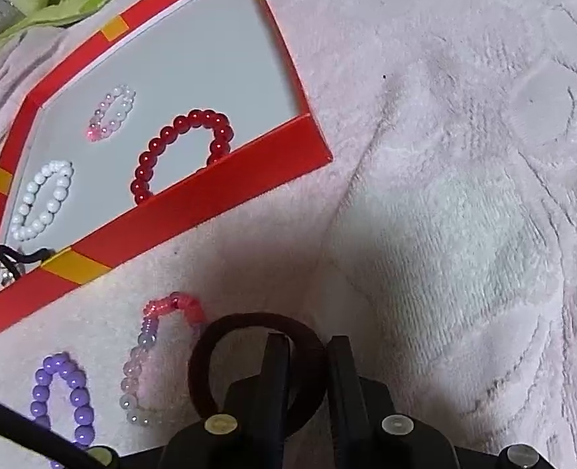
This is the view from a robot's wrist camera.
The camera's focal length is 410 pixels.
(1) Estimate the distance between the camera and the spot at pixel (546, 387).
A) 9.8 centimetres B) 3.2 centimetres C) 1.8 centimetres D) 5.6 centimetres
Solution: A)
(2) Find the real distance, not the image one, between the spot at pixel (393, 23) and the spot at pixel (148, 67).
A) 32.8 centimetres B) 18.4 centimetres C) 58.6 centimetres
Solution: B)
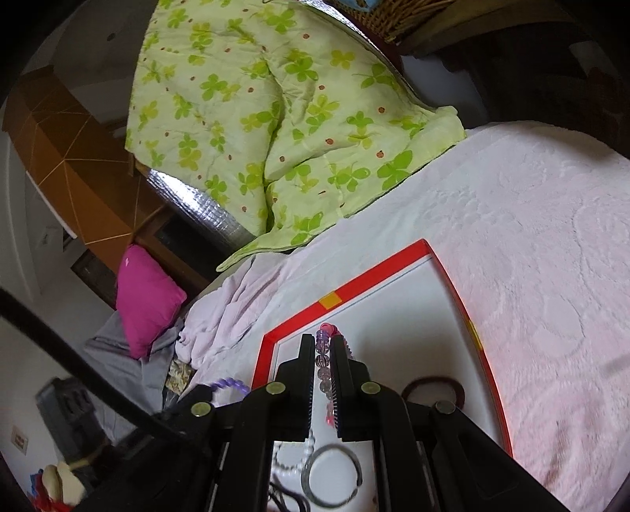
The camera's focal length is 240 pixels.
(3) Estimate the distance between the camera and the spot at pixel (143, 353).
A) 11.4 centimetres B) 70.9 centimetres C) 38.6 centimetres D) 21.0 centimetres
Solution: B)
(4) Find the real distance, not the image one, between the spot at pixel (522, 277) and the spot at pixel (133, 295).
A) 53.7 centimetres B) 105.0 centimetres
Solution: B)
